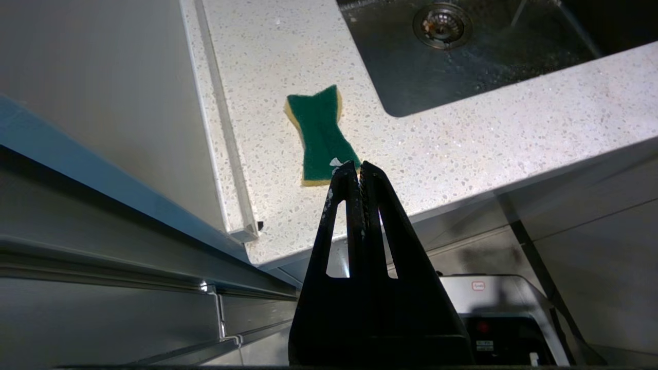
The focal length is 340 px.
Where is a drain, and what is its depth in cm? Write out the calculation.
Location: (442, 22)
Edge pixels: (413, 26), (472, 26)
Apparent size = 472 − 413 = 59 px
Physical size ≈ 11.8 cm
Depth = focal length × physical size / apparent size = 340 × 11.8 / 59 = 68.0 cm
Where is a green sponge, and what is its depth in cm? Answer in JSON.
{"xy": [311, 111], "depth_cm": 34.0}
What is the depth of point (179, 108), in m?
0.248
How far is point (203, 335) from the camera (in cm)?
28.4
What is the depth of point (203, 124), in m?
0.296
